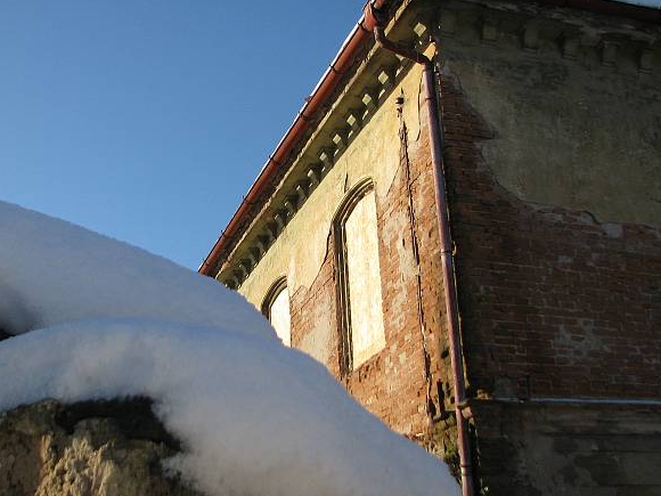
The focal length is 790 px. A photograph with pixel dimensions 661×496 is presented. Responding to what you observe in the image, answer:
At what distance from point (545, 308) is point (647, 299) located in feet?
3.62

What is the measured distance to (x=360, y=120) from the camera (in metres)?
9.06

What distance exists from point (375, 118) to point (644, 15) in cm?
283

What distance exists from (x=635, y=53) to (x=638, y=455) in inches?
161

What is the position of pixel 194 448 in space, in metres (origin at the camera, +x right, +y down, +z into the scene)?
(-0.27, 0.40, 1.57)

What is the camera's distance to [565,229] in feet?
24.0

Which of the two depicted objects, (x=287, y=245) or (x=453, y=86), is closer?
(x=453, y=86)

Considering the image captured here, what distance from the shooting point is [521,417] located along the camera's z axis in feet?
21.0

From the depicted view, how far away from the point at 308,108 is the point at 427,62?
7.22 feet

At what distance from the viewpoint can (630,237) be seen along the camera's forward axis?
7.53 meters

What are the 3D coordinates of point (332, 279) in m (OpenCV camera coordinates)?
(0.02, 0.38, 9.51)

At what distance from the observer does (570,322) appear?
6940 millimetres

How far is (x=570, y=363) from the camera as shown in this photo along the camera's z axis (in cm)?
679

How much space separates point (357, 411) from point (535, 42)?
684cm

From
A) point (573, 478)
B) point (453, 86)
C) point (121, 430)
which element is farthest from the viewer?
point (453, 86)

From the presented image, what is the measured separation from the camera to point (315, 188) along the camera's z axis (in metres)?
10.5

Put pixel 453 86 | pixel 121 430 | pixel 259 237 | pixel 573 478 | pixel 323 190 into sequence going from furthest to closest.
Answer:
pixel 259 237 > pixel 323 190 > pixel 453 86 > pixel 573 478 > pixel 121 430

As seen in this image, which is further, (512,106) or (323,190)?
(323,190)

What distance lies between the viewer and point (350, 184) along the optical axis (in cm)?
923

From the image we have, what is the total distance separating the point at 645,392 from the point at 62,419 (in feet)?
20.7

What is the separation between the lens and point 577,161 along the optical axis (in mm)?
7675

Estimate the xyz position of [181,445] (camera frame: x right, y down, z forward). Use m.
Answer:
(-0.30, 0.39, 1.56)

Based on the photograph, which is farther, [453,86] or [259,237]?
[259,237]
